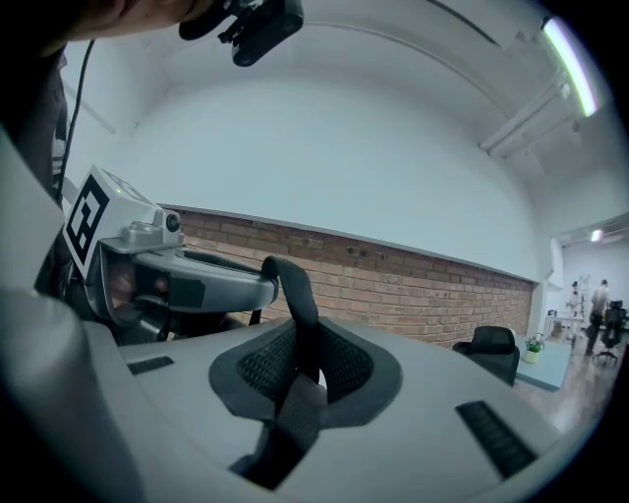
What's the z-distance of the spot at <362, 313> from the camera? It's about 73.7 centimeters away.
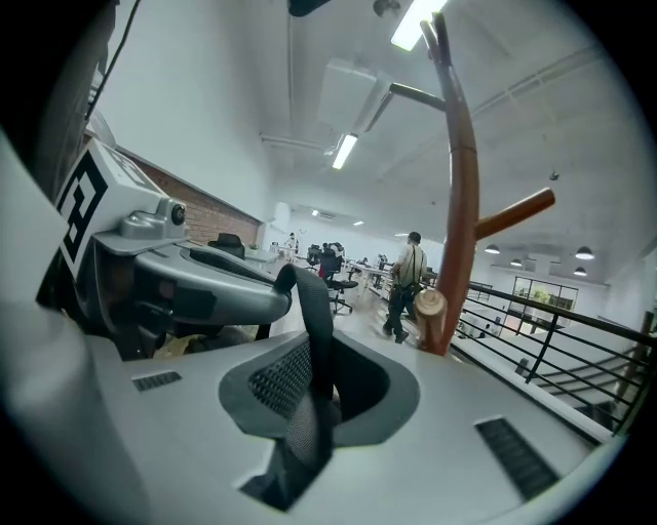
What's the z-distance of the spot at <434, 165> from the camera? It's about 274.6 centimeters away.
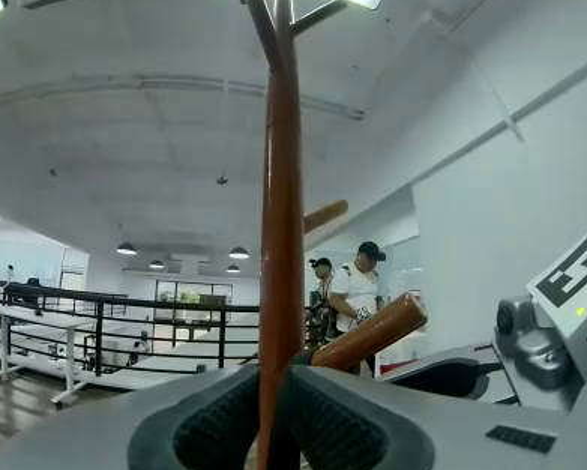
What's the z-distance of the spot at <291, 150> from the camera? It's about 17.5 centimeters away.
